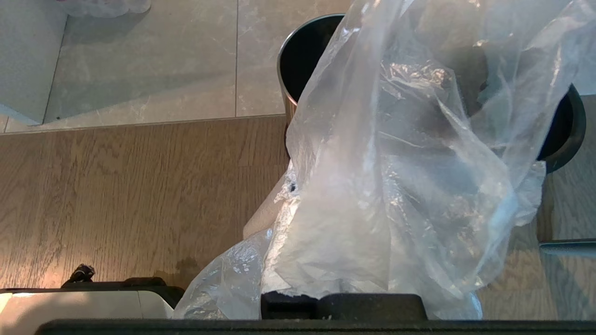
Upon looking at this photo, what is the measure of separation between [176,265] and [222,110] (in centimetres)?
39.6

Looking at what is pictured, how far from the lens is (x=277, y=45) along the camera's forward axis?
0.829 meters

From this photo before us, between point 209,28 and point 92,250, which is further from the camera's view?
point 209,28

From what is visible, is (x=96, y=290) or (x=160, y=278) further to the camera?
(x=160, y=278)

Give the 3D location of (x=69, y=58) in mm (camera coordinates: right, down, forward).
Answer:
(-655, -319, 854)

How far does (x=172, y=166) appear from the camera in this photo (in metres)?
0.746

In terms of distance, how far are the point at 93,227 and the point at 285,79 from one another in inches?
23.23

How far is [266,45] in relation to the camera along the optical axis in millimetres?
843

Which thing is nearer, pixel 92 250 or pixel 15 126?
pixel 92 250

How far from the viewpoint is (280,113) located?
29.81 inches

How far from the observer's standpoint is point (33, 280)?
0.682 meters

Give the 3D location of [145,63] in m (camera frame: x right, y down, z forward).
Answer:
(-0.428, -0.300, 0.841)

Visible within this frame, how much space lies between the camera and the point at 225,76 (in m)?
0.817

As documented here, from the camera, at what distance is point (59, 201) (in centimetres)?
73.0

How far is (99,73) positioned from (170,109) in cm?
25.0

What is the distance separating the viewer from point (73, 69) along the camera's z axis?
84.3 centimetres
